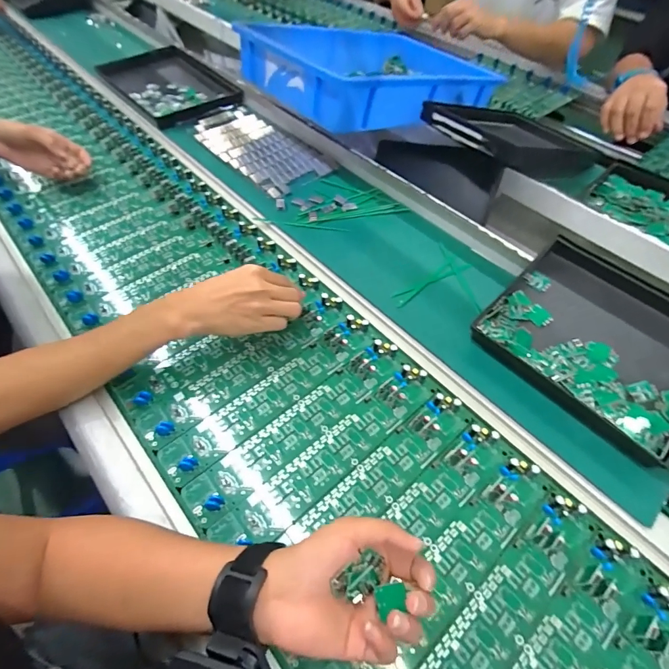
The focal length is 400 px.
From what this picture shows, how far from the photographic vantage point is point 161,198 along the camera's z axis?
652 mm

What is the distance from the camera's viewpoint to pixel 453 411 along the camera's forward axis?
1.455ft

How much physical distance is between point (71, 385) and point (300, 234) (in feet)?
1.18

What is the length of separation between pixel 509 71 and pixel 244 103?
676 millimetres

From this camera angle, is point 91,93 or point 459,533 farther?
point 91,93

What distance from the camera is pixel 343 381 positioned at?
1.525 ft

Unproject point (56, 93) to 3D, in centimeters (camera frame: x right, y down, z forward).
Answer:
(-59.6, -51.6, 85.4)

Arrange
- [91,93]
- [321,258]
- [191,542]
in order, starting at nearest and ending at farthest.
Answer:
[191,542], [321,258], [91,93]

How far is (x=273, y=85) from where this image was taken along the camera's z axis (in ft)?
2.12

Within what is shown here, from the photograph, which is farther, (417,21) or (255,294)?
(417,21)

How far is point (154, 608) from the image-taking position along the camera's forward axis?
0.27 meters

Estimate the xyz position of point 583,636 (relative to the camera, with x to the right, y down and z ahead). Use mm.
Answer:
(204, 247, 326)

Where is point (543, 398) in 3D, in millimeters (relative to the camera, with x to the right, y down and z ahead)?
(232, 71, 443)

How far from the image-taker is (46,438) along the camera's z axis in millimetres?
693

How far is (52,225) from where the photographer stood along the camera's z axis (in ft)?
2.02

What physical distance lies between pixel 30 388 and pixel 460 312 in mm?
478

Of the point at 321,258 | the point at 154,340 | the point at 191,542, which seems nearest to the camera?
the point at 191,542

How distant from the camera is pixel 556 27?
0.85 meters

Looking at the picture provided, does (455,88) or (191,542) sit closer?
(191,542)

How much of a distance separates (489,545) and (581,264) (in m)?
0.35

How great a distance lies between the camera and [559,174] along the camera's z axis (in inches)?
28.40

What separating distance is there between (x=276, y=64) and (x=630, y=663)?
0.83m

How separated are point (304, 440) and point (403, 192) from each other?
0.43 metres
